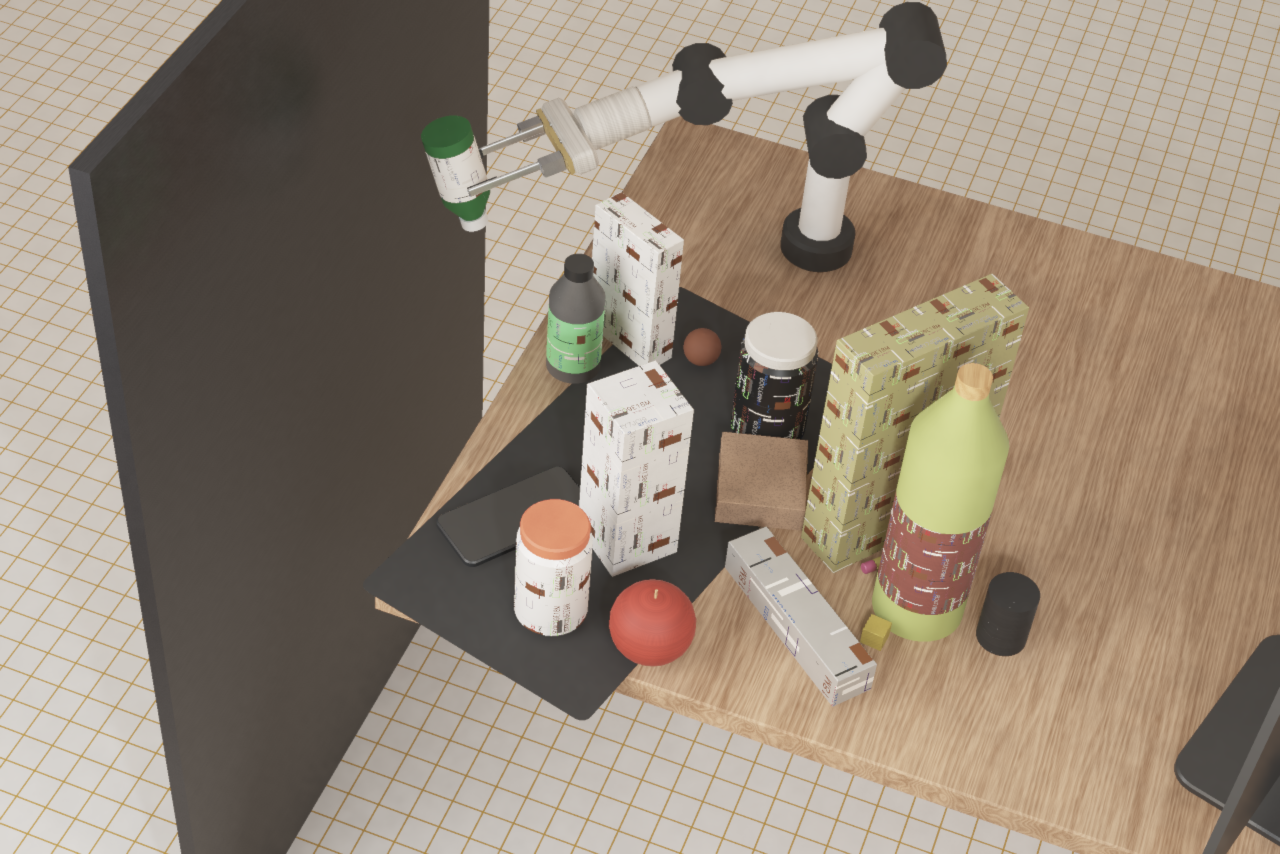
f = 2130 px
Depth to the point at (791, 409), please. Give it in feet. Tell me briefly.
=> About 7.0 feet.
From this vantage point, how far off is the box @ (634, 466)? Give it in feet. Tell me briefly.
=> Estimated at 6.4 feet.
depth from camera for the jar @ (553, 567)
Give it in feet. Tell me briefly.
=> 6.3 feet or so.
